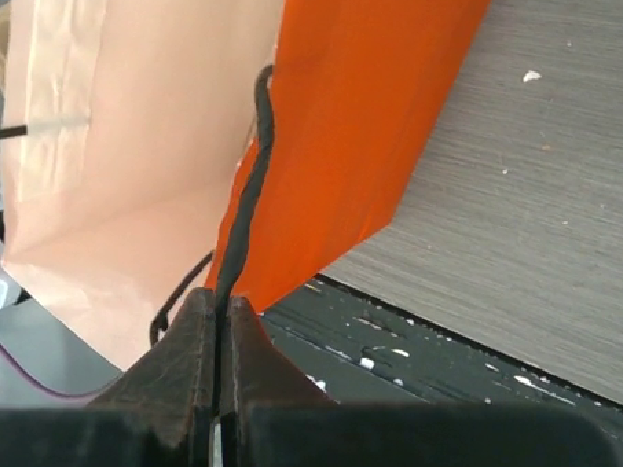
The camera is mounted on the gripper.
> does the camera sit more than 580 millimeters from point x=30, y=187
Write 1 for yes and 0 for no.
0
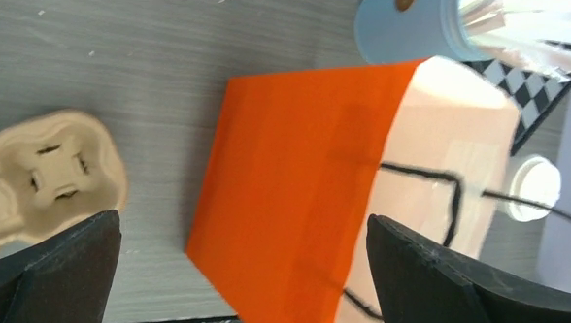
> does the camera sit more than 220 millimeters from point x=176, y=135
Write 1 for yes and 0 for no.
1
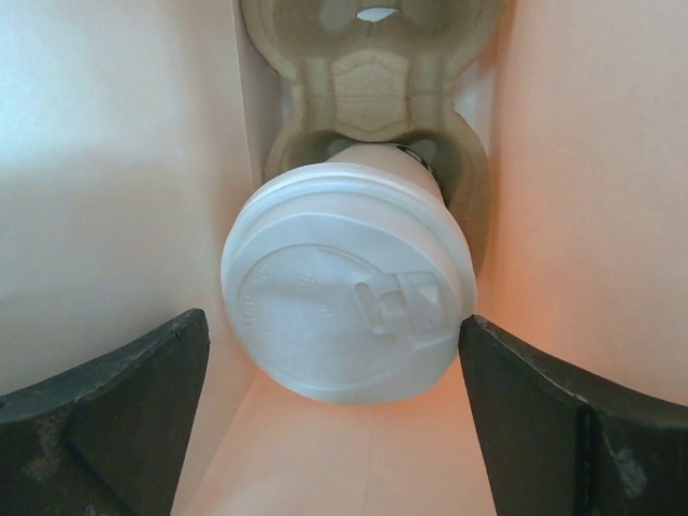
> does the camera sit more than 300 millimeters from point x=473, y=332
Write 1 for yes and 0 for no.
0
